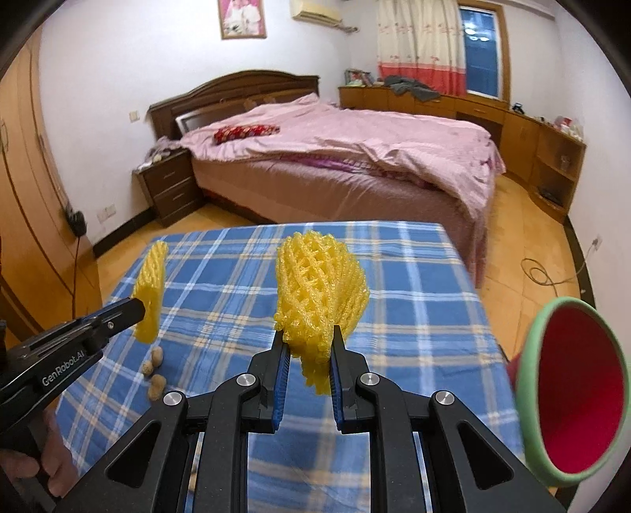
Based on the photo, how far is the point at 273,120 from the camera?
169.4 centimetres

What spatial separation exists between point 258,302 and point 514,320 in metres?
1.092

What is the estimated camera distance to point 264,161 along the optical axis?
3.619 ft

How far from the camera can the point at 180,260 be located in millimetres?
369

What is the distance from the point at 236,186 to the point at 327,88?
2.462m

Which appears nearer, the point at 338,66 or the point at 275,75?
the point at 275,75

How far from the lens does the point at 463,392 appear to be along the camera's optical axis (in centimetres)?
16.9

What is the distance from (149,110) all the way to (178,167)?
25.72 inches

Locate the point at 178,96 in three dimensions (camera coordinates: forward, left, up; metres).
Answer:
(1.436, 1.107, 1.463)

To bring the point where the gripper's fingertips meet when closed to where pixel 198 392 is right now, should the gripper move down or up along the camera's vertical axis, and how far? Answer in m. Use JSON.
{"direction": "down", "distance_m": 0.083}

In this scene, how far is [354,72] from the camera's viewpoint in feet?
8.717

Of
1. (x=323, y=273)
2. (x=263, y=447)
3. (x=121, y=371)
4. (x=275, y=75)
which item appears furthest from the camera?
(x=275, y=75)

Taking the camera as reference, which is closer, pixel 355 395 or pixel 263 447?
pixel 355 395

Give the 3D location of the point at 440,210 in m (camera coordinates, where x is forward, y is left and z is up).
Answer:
(0.654, -0.400, 0.184)

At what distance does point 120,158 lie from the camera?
4.398ft

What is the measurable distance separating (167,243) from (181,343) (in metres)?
0.255

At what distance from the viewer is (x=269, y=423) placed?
6.5cm

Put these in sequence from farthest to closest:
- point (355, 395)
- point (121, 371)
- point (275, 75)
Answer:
point (275, 75), point (121, 371), point (355, 395)

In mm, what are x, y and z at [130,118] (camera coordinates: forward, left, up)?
(1252, 1415, 1196)

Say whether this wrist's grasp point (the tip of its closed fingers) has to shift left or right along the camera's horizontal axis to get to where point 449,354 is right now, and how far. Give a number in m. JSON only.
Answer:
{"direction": "right", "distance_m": 0.136}

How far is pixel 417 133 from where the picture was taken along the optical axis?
1.091m

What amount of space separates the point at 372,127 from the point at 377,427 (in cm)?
154.6

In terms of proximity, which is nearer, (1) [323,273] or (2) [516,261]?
(1) [323,273]

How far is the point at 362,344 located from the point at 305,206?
2.892 feet

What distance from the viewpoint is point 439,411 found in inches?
2.23

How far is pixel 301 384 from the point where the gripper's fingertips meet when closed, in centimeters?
9.9

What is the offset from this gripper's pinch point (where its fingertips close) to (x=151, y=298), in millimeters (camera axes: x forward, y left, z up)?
(24, 119, 16)
